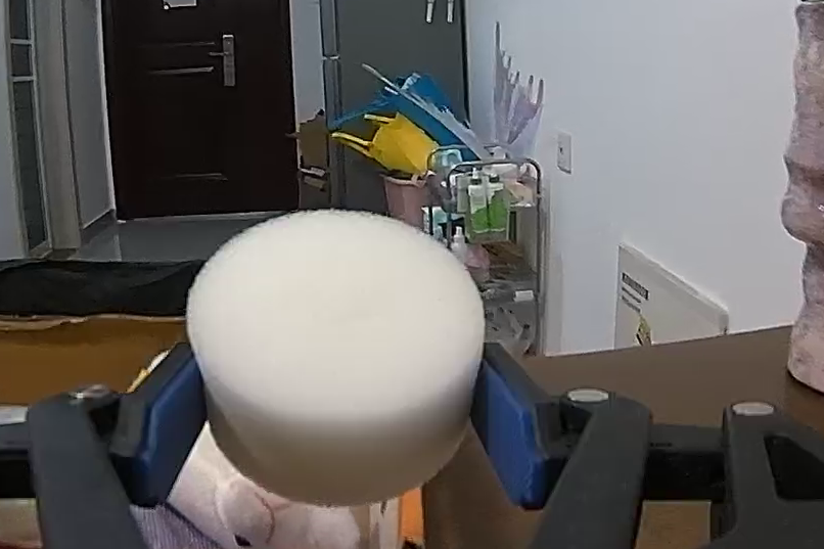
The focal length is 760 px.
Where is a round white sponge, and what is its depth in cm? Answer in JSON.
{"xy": [334, 354], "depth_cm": 12.1}
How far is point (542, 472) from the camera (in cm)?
9.2
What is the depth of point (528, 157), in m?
1.923
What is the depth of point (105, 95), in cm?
459.8
